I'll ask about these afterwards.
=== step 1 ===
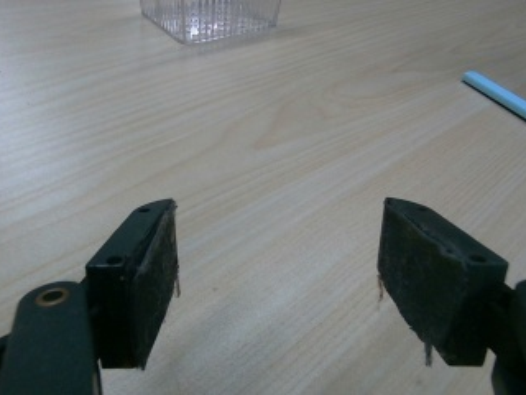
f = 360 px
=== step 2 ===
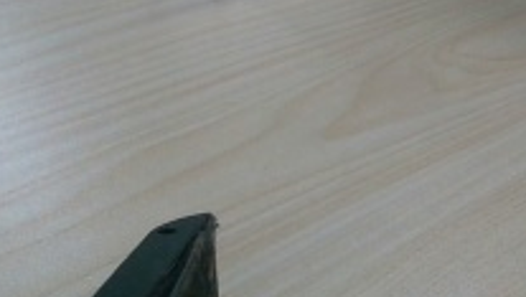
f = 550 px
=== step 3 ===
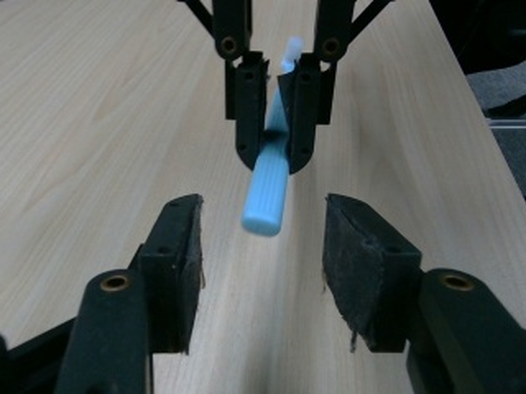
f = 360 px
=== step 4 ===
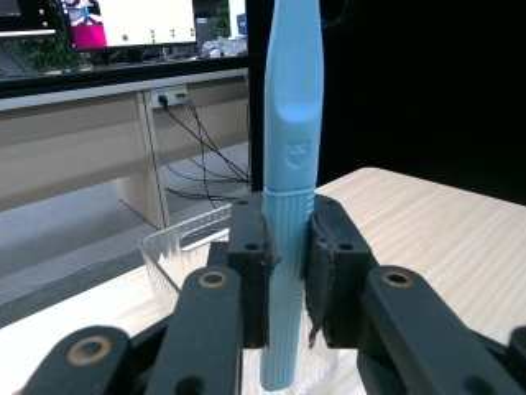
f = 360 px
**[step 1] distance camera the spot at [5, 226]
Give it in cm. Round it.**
14

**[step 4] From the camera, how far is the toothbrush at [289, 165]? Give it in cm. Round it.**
8

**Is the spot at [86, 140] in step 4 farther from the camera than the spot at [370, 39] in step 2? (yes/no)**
Yes

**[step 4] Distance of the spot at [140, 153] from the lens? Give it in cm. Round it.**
156

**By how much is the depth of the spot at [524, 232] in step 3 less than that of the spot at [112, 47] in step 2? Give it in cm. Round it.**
7

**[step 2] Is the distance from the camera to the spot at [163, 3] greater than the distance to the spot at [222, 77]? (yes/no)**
Yes

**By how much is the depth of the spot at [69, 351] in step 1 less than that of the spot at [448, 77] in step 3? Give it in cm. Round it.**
21

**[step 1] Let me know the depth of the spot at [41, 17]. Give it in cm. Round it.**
28

